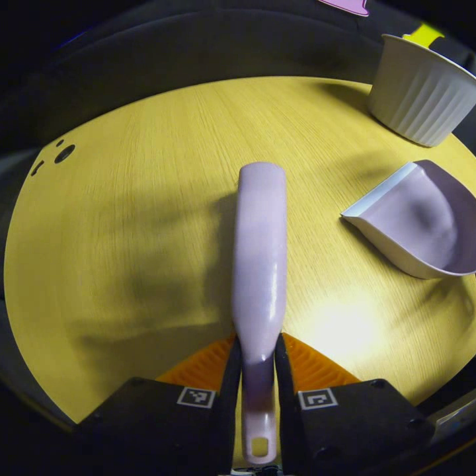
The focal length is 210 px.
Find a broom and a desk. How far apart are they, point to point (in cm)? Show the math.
Broom: pixel (259, 250), depth ~ 13.4 cm
Desk: pixel (135, 219), depth ~ 20.5 cm
Gap across the image ~ 14.4 cm
Depth gap = 20.5 - 13.4 = 7.1 cm
Distance = sqrt(gap across the image**2 + depth gap**2) = sqrt(14.4**2 + 7.1**2) = 16.1 cm
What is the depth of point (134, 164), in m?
0.23
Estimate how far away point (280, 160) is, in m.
0.25
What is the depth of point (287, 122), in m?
0.28
